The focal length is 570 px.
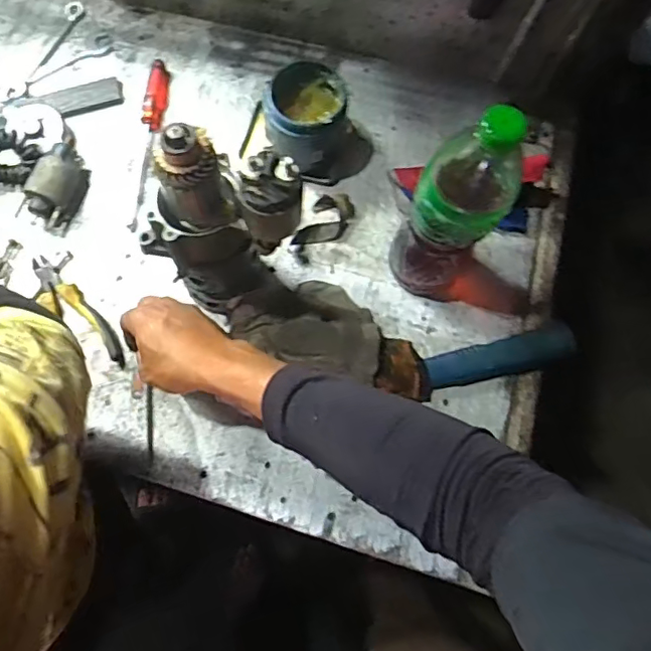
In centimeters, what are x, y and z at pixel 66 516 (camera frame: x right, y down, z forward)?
(-17.1, 12.5, 36.6)

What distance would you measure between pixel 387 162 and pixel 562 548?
0.505 metres

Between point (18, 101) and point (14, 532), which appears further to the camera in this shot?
point (18, 101)

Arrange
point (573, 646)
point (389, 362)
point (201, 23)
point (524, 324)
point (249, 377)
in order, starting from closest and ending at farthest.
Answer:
point (573, 646), point (249, 377), point (389, 362), point (524, 324), point (201, 23)

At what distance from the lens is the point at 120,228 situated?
2.157 feet

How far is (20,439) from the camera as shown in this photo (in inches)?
13.01

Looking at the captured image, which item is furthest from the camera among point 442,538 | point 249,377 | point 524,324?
point 524,324

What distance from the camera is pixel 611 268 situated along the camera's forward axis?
1.618m

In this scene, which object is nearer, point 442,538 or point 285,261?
point 442,538

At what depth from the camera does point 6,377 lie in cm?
35.1

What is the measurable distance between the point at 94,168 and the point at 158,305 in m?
0.282

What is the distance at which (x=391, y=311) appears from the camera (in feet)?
2.125

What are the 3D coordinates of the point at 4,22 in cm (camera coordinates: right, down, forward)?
(-46.4, -43.8, 74.3)

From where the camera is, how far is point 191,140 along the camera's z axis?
0.381 m

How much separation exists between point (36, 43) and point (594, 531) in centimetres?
85.0

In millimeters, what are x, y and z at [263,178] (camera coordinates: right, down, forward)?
(-45, -104, 389)

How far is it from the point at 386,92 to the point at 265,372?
465 mm

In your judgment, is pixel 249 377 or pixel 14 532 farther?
pixel 249 377

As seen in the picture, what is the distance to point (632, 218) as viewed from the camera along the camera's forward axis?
160.1 centimetres

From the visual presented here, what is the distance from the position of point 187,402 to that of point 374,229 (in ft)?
0.968

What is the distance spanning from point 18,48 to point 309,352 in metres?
0.604

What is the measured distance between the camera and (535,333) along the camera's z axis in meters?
0.626

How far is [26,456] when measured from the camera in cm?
33.0
